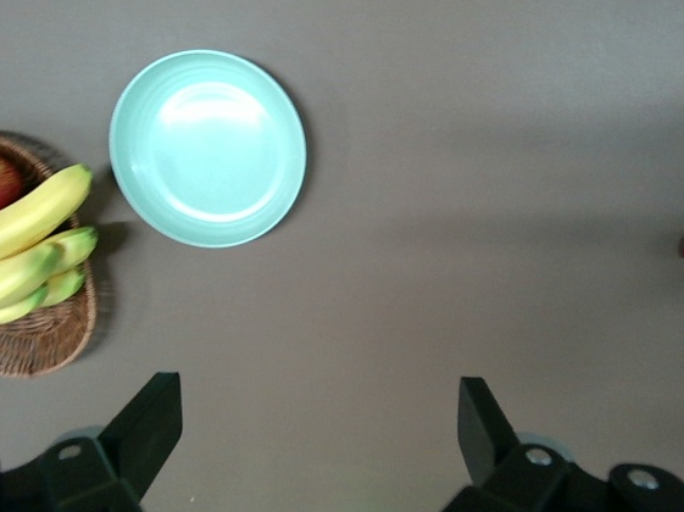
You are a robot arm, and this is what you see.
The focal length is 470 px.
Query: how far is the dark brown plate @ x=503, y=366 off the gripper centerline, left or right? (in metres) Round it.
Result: Not visible.
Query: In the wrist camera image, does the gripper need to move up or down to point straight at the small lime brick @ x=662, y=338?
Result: Not in view.
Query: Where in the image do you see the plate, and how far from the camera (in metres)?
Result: x=206, y=146, 0.49 m
